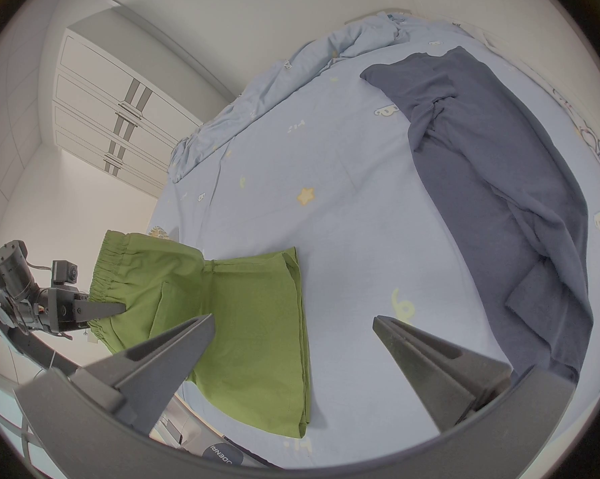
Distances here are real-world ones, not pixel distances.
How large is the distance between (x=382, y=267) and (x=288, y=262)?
13.2 centimetres

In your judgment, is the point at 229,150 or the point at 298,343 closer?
the point at 298,343

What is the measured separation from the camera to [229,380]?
0.221 metres

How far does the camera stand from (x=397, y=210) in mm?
211

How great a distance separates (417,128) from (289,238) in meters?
0.270

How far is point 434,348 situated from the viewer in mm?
53

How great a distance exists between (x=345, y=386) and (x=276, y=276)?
0.572 feet

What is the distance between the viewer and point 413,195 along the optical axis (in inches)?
8.08

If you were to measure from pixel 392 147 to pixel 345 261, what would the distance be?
198 mm

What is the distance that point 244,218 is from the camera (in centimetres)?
37.1

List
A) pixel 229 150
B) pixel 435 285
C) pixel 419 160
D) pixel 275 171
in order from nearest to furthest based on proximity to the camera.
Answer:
pixel 435 285 → pixel 419 160 → pixel 275 171 → pixel 229 150

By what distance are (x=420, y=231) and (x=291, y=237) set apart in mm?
189

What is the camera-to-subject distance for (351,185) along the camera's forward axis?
25.9 centimetres

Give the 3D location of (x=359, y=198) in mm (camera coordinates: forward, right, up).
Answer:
(246, 88, 61)

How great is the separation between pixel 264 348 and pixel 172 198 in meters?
0.946

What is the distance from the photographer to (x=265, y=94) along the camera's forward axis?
519 mm

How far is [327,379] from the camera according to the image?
0.181 metres

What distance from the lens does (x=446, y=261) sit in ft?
0.531

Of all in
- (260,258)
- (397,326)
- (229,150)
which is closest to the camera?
(397,326)

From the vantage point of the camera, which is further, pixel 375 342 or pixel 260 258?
pixel 260 258

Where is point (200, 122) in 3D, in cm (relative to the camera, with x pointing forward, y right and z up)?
(103.9, -75.2, 89.1)

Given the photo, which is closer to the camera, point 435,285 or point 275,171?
point 435,285

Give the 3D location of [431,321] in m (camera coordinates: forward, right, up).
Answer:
(0.151, 0.142, -0.088)
